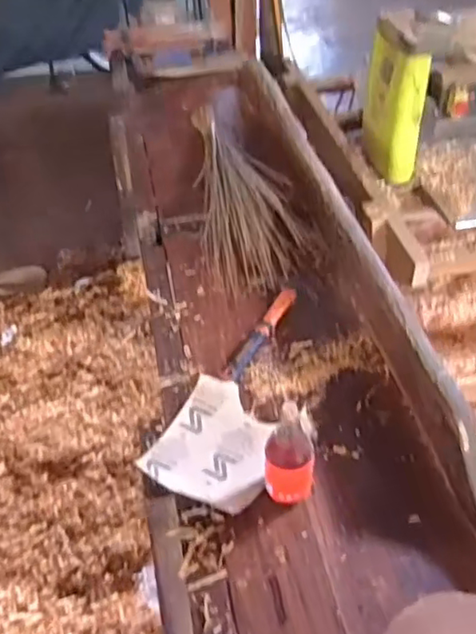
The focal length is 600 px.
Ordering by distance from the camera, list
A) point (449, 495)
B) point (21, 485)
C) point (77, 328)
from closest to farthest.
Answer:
point (449, 495) < point (21, 485) < point (77, 328)

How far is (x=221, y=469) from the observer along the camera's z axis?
919 millimetres

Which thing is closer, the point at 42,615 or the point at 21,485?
the point at 42,615

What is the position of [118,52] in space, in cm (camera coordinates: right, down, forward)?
(-40.4, -90.5, 210.1)

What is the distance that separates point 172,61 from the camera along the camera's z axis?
84.90 inches

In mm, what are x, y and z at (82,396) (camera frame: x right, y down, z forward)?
(-488, 254, 1912)

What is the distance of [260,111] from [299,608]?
1.45 metres

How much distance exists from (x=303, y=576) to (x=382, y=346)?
0.46m

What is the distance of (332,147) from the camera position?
70.31 inches

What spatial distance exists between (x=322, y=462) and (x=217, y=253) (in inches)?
22.85

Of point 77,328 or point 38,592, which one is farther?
point 77,328

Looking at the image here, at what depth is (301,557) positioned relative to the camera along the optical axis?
81.0 centimetres

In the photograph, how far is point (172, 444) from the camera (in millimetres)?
963

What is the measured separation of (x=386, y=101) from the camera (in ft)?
5.08

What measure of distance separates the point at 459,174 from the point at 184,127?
2.763ft

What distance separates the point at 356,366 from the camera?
1086 millimetres

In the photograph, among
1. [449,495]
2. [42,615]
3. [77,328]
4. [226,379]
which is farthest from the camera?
[77,328]

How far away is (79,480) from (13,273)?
1143 millimetres

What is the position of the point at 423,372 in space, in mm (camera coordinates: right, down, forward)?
(292, 88, 927)

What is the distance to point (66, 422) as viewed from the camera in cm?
186.2

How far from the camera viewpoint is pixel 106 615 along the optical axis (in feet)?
4.70

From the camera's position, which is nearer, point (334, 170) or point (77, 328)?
point (334, 170)

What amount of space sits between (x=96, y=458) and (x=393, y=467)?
3.551 ft
